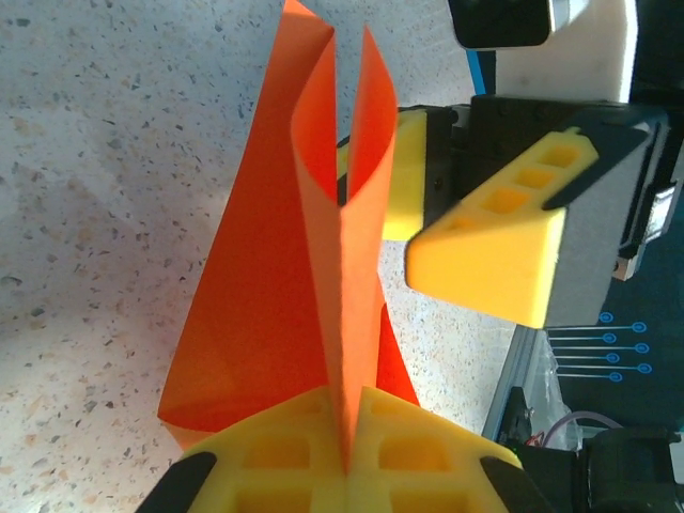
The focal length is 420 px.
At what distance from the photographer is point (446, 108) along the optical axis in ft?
0.575

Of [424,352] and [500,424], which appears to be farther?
[500,424]

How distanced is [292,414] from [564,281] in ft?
0.266

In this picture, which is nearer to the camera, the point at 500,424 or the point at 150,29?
the point at 150,29

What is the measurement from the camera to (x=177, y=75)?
0.161m

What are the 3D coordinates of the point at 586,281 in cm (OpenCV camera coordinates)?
(7.0, 0.7, 11.8)

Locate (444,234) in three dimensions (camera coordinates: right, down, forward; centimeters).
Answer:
(2.7, -0.6, 10.9)

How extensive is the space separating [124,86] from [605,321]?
0.695 metres

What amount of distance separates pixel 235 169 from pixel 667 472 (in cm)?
38.7

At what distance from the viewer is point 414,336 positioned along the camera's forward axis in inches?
11.74

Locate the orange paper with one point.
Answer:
[268,321]

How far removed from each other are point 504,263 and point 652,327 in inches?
25.18

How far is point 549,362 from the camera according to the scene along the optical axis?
670 millimetres

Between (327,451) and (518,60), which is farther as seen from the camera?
(518,60)

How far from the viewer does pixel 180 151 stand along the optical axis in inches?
6.22

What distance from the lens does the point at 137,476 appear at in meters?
0.132

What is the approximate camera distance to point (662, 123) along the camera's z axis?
0.405 ft

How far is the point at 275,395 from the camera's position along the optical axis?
11.8 cm
